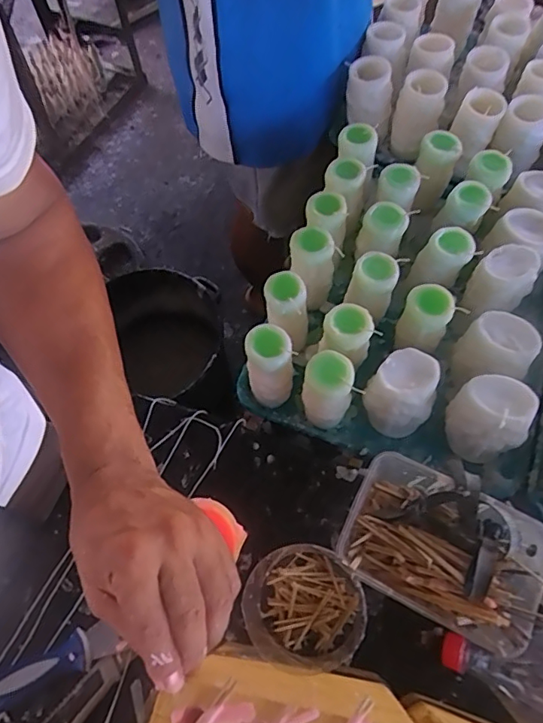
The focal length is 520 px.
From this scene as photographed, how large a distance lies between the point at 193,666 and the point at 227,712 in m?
0.031

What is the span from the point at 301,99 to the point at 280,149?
3.55 inches

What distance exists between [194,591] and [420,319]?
39.8cm

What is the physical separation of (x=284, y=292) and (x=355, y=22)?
0.463 meters

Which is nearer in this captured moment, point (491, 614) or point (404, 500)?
point (491, 614)

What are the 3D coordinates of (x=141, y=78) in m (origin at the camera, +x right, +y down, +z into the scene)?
(-0.538, -1.168, 2.125)

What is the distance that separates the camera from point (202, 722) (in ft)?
0.977

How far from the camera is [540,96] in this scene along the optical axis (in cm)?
77.0

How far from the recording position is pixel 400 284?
0.739 meters

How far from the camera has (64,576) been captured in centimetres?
53.6

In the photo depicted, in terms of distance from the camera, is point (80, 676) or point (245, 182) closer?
point (80, 676)

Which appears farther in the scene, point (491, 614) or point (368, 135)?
point (368, 135)

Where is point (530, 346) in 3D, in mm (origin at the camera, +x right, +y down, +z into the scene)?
(276, -16, 549)

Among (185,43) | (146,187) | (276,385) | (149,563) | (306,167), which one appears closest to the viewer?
(149,563)

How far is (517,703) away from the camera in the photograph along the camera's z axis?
0.442 meters

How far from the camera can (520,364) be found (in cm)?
56.5

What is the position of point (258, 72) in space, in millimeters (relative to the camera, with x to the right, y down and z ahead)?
(-21, -454, 808)

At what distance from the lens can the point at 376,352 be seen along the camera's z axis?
2.271 ft

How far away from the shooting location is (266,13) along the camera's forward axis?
0.725 meters

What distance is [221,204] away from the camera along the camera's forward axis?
1.851 metres

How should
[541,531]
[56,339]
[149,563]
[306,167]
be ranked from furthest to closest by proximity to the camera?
[306,167], [541,531], [56,339], [149,563]

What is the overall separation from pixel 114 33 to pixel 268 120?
1638 mm

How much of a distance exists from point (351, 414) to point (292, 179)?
1.598 feet
